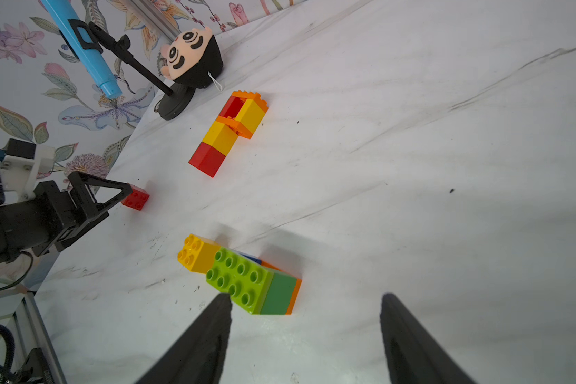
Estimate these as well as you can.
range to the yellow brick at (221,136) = 362 millimeters
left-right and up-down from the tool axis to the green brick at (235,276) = 61 millimeters left / 71 millimeters down
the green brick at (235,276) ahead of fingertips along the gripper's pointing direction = 81 millimeters
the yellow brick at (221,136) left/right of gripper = Left
